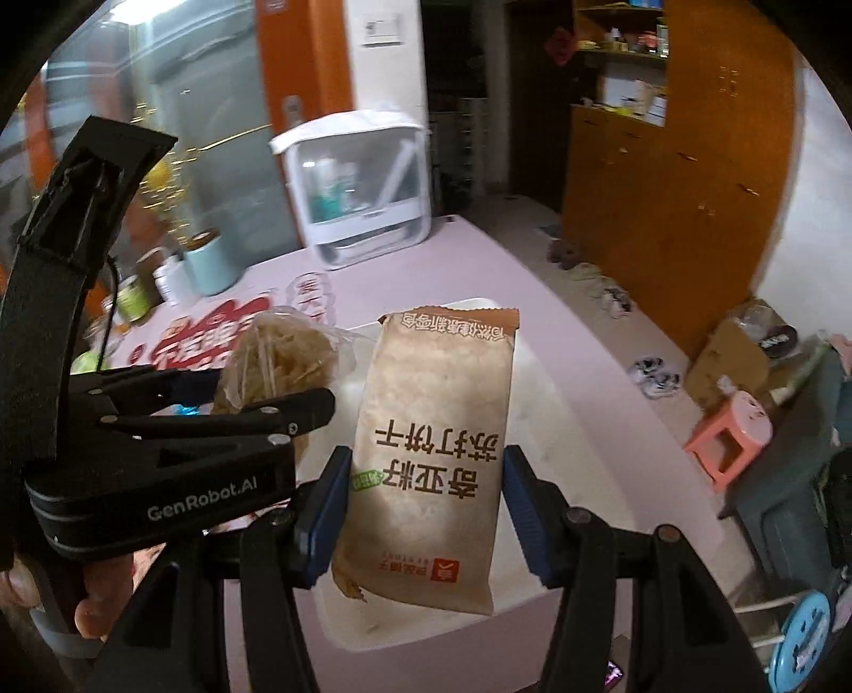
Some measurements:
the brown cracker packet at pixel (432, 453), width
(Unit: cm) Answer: Just about 5.2 centimeters.
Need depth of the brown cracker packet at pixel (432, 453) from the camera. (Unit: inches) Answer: 4.3 inches.
